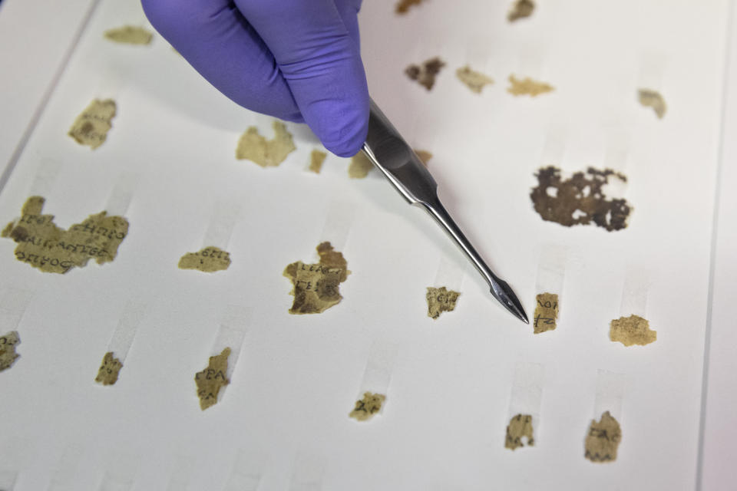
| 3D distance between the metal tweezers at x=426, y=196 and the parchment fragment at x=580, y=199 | 4.9 cm |
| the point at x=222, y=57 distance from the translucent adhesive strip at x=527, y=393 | 12.5 cm |
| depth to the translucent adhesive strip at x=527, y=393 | 26.6 cm |
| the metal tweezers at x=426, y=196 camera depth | 27.7 cm |
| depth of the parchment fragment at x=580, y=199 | 29.1 cm |
